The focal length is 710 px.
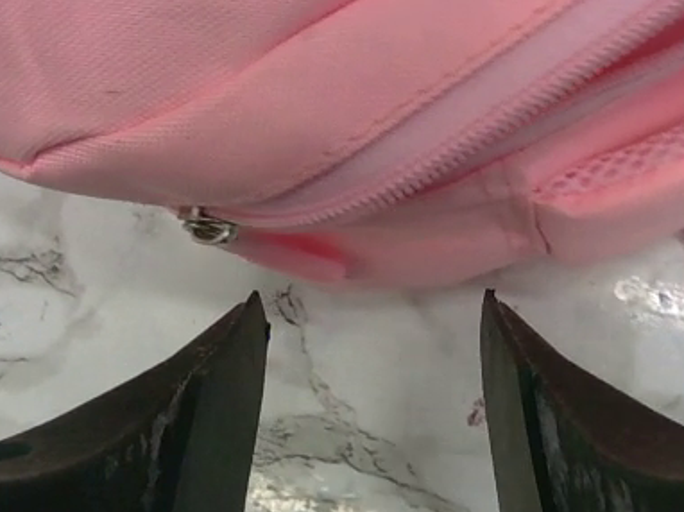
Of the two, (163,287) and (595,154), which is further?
(163,287)

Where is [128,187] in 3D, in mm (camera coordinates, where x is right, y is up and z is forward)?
(-36, 12, 122)

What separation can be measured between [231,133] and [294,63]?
14 millimetres

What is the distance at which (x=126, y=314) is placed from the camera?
24.6 cm

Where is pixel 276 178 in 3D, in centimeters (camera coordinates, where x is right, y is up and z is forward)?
(-1.0, 1.3, 11.3)

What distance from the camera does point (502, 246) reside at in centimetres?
16.9

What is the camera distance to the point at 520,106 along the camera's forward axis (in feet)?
0.35

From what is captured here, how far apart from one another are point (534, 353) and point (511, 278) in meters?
0.11

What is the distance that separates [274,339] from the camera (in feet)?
0.76

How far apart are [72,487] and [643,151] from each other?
123 millimetres

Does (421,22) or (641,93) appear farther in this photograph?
(641,93)

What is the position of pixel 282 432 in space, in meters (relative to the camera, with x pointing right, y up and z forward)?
(-0.018, -0.055, 0.225)

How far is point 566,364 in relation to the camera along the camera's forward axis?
0.11 m

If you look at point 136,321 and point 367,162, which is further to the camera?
point 136,321

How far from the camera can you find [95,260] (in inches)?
9.95

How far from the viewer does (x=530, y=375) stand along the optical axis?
0.10m

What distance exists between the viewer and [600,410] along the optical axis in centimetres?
8.7

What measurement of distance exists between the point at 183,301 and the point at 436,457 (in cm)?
9.8

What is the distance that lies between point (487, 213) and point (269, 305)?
0.324 ft

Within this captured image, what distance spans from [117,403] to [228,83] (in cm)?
4.9

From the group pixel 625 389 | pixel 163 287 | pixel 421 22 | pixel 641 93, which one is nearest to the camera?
pixel 421 22

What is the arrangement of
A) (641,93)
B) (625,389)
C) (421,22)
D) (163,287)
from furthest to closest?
(163,287) > (625,389) > (641,93) > (421,22)

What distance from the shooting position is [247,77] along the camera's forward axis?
0.352ft
